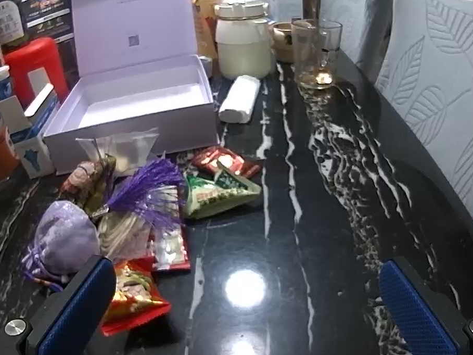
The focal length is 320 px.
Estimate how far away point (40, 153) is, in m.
0.35
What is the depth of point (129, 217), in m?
0.25
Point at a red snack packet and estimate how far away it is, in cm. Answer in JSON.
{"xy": [137, 302], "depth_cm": 19.0}
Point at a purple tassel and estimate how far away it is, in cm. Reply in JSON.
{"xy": [143, 194], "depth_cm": 26.1}
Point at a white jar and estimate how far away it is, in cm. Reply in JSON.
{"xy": [244, 43], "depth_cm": 51.2}
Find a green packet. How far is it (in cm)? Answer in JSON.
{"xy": [209, 199], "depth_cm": 29.3}
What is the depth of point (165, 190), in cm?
26.6
